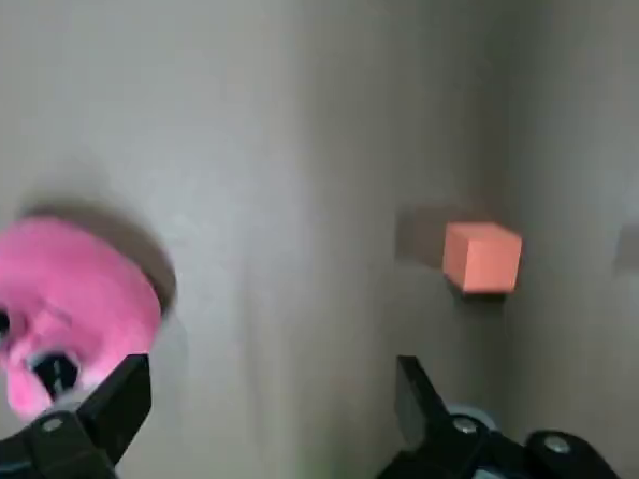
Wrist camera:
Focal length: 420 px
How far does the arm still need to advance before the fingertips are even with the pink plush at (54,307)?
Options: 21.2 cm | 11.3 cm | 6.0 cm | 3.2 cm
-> 21.2 cm
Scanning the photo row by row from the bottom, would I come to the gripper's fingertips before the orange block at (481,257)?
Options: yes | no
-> yes
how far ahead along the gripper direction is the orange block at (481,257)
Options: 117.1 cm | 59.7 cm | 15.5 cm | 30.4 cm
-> 30.4 cm
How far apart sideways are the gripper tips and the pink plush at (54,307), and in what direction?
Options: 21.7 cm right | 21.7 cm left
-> 21.7 cm left
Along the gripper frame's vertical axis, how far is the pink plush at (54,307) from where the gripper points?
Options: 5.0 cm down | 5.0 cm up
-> 5.0 cm down
